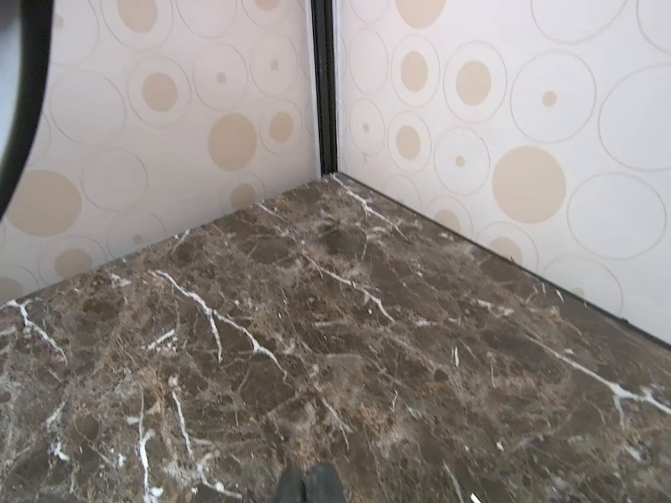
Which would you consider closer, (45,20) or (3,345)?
(45,20)

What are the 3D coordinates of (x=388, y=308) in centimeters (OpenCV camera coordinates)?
(6.8, 7.1, 52.9)

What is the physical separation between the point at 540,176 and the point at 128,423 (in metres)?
0.587

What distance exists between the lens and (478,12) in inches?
21.58

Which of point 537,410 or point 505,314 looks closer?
point 537,410

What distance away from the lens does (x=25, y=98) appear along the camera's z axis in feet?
0.430

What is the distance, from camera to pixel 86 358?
0.474 metres

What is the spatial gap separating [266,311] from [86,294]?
0.282 meters

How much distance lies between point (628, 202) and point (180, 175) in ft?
2.230

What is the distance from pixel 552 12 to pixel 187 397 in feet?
1.927

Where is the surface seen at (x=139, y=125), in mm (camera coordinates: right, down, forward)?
(-330, -197, 645)

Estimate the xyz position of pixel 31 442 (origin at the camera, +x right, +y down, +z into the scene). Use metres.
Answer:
(-0.318, 0.187, 0.388)

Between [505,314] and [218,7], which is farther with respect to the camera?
[218,7]

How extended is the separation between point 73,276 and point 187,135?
295mm

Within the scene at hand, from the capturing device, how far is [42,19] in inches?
4.58

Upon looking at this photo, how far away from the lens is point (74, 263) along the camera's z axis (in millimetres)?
663

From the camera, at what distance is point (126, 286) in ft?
1.911

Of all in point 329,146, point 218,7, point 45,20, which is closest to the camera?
point 45,20

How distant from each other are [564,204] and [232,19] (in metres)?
0.585

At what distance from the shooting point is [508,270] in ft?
1.914

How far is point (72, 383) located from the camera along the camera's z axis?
44.5cm

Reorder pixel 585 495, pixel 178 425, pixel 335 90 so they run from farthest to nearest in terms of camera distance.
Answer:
1. pixel 335 90
2. pixel 178 425
3. pixel 585 495

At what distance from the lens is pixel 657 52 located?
1.392 feet
